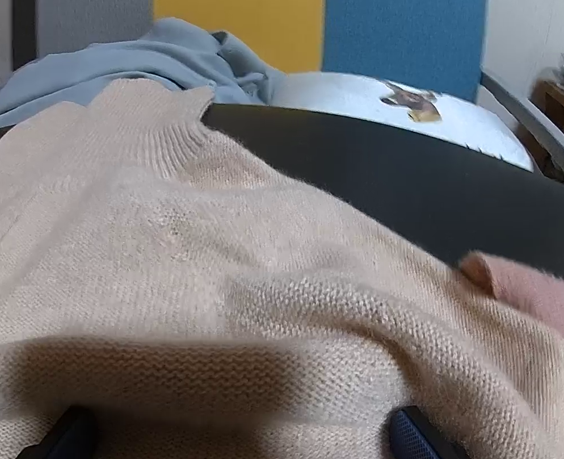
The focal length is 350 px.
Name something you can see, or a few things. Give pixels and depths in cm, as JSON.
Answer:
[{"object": "dark table", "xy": [442, 186], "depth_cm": 22.4}, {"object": "light blue garment", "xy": [130, 67], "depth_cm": 54.5}, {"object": "beige knit sweater", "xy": [141, 270], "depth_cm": 12.7}]

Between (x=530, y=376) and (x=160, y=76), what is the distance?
0.64 meters

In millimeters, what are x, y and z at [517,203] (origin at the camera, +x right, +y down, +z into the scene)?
(181, -30, 226)

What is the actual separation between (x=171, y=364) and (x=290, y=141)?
0.651 feet

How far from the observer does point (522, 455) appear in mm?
68

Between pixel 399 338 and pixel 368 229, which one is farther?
pixel 368 229

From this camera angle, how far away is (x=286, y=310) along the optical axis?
0.359ft

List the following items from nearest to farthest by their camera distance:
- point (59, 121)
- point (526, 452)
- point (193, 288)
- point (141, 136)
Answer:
point (526, 452) → point (193, 288) → point (141, 136) → point (59, 121)

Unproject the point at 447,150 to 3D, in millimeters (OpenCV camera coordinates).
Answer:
(141, -73, 270)

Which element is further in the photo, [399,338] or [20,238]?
[20,238]

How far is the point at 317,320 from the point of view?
0.11 meters

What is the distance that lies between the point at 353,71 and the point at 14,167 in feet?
2.27

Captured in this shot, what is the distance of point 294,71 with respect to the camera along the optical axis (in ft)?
2.39

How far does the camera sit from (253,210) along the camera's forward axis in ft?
0.52

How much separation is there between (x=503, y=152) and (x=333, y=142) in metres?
0.41

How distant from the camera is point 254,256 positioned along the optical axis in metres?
0.13

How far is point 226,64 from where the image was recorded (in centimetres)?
63.8

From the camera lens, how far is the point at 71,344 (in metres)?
0.08
